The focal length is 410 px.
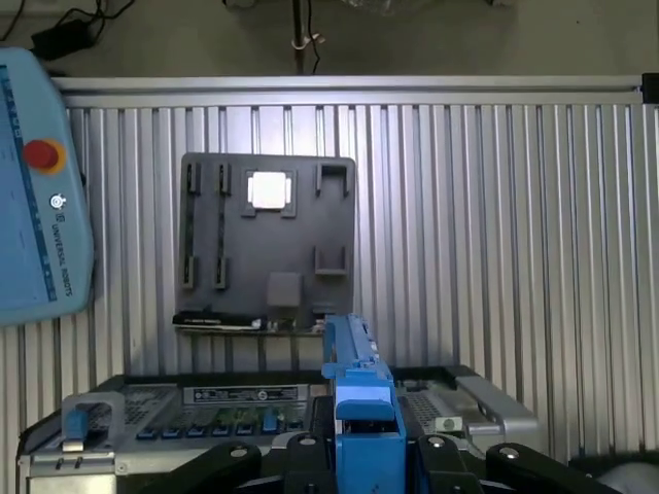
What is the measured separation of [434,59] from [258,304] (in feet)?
4.039

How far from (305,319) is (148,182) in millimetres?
246

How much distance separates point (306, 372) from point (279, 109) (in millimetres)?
316

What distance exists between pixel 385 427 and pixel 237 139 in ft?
1.408

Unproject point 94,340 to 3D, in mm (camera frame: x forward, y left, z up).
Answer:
(475, 277, -105)

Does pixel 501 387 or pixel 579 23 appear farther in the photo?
pixel 579 23

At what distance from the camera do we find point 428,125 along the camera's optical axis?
502mm

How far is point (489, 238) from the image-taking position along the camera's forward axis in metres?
0.502

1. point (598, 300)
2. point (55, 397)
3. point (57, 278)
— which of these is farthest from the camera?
point (598, 300)

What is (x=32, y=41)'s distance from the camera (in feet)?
4.193

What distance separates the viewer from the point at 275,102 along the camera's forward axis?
49.0cm

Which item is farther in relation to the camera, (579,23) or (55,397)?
(579,23)

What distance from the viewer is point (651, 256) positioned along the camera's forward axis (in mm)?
517

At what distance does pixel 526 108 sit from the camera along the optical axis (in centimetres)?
51.2

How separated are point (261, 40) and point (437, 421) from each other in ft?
4.468

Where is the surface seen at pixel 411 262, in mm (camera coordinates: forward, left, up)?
(496, -101, -14)

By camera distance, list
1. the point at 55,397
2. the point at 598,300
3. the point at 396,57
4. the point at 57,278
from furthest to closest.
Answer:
the point at 396,57, the point at 598,300, the point at 55,397, the point at 57,278

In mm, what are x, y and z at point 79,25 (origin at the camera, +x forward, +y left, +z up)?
(1286, 799, 728)

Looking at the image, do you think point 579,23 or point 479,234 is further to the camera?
point 579,23

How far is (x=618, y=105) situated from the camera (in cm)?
52.2

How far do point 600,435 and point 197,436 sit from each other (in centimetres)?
49.6

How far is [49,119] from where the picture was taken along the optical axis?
1.416ft

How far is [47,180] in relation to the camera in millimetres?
435
